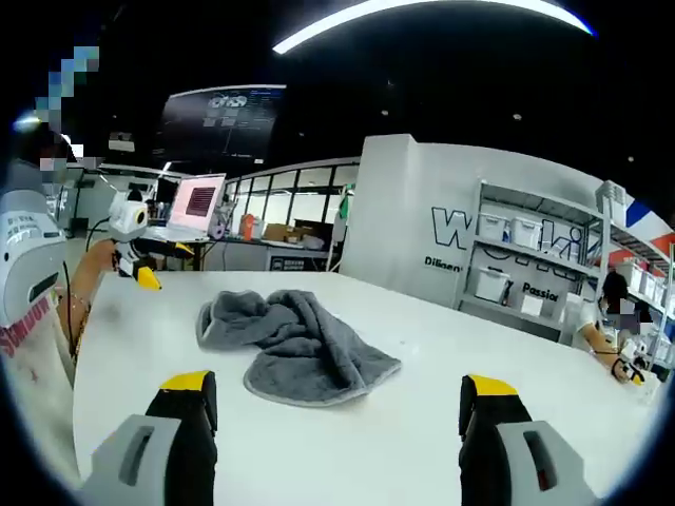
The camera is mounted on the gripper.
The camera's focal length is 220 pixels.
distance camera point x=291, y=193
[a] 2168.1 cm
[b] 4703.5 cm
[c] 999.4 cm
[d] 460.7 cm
d

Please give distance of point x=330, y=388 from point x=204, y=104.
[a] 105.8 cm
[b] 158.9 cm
a

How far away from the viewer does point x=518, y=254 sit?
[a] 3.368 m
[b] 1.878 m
b

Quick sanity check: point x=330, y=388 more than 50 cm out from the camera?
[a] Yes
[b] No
b

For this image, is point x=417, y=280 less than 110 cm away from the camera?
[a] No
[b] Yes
a

